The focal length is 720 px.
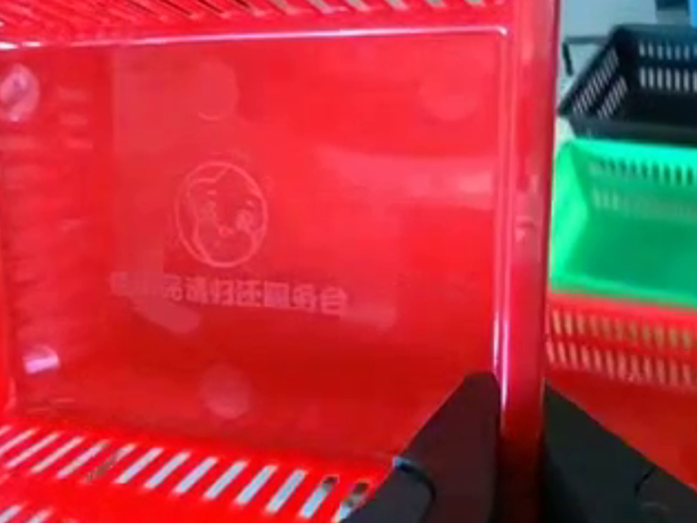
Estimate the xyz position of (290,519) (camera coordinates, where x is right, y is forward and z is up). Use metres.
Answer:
(-0.014, 0.175, -0.063)

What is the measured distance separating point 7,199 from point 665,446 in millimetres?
310

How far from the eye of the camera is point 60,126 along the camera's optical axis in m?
0.221

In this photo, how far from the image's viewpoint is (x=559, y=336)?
38.0 cm

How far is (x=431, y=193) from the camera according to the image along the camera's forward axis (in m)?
0.178

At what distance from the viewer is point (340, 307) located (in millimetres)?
192

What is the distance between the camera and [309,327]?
0.644 feet

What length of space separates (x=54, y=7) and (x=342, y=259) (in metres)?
0.099

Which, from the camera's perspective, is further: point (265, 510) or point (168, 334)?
point (168, 334)

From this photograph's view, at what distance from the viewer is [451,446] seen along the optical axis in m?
0.078

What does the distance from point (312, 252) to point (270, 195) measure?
19 mm

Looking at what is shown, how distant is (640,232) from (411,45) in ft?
1.142

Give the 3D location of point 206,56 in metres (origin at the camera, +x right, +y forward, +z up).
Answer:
(-0.037, 0.199, 0.054)

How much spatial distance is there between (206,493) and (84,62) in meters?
0.124

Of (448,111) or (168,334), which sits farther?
(168,334)

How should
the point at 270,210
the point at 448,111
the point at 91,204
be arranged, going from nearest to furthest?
the point at 448,111 < the point at 270,210 < the point at 91,204

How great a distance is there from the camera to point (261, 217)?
19.8 centimetres

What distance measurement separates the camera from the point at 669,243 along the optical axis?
0.452 meters

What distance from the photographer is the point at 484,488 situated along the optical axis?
6.8cm

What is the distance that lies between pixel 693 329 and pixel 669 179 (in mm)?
138

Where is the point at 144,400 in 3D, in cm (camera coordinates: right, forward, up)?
(-6.0, 22.1, -4.1)

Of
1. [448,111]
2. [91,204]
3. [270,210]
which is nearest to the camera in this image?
[448,111]

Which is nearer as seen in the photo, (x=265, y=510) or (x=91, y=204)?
(x=265, y=510)
